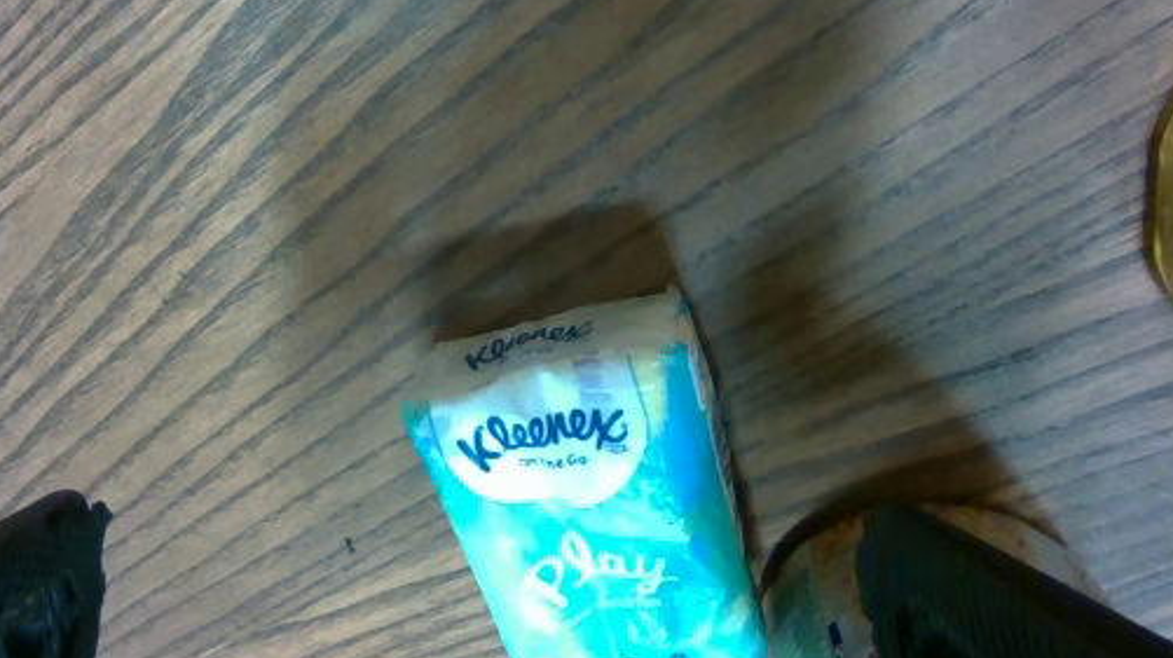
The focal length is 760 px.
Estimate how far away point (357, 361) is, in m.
0.163
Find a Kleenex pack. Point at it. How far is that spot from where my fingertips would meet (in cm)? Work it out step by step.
Where the fingertips would meet: at (497, 535), depth ≈ 9.5 cm
Kleenex pack: at (560, 420), depth ≈ 12.8 cm
Forward = object depth - fingertip depth = 12.8 - 9.5 = 3.3 cm
Right of the fingertips ≈ 1.1 cm
Down from the fingertips ≈ -0.7 cm
Total distance = √(forward² + right² + down²) = √(3.3² + 1.1² + (-0.7)²) = 3.5 cm
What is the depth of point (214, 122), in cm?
14.7
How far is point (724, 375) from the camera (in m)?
0.150
